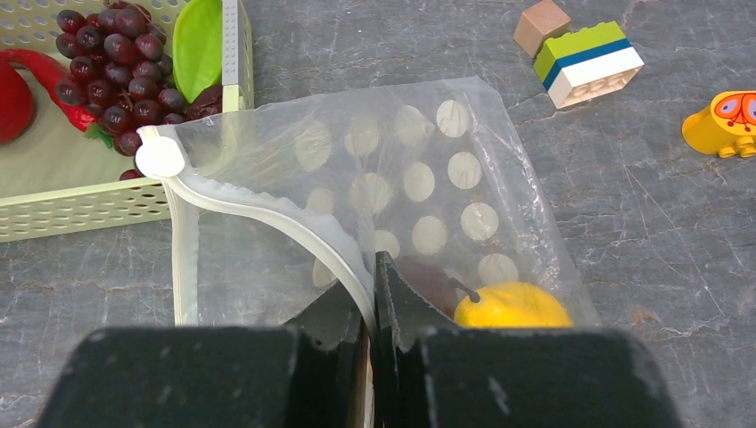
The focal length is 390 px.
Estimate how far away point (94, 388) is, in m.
0.03
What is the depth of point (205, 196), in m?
0.09
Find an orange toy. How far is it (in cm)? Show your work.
Pixel: (724, 125)
Edges: (718, 94), (718, 156)
Size in the image = 156 - 94 = 62 px
Real size ≈ 4.9 cm
Depth = focal length * real size / size in the image = 390 * 4.9 / 62 = 30.8 cm
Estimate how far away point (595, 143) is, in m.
0.32
